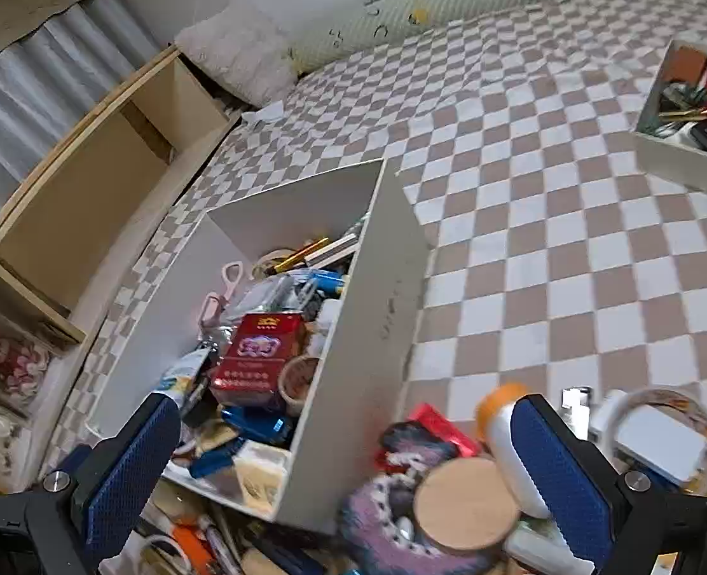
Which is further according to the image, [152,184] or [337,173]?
[152,184]

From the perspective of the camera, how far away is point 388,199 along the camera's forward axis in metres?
0.33

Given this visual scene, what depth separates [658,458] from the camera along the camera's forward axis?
167 millimetres

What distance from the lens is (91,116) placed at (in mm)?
631

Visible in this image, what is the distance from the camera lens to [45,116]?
2.498ft

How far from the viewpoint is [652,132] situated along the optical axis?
0.993ft

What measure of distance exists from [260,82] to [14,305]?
0.79 meters

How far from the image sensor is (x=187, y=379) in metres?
0.36

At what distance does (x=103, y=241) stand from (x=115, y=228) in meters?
0.05

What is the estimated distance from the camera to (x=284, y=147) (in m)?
0.73

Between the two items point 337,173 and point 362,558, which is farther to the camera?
point 337,173

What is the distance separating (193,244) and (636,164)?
520mm

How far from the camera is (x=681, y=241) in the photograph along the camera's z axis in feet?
0.82

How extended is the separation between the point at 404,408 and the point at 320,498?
0.388 feet

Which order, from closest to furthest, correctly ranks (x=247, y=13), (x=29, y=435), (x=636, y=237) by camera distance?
(x=636, y=237) < (x=29, y=435) < (x=247, y=13)

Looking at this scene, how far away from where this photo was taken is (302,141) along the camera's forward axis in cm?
71.3

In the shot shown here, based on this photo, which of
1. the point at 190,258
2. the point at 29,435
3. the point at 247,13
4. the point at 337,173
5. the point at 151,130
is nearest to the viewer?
the point at 337,173

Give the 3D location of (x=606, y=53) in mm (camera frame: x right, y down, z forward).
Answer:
(404, -371, 445)

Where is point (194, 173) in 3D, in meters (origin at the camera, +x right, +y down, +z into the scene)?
(-0.389, -0.277, 0.878)

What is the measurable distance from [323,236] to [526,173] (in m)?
0.24

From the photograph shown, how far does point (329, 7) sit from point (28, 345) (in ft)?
3.84

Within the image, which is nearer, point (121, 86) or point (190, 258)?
point (190, 258)

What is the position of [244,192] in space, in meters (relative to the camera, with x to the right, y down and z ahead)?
(-0.204, -0.178, 0.704)
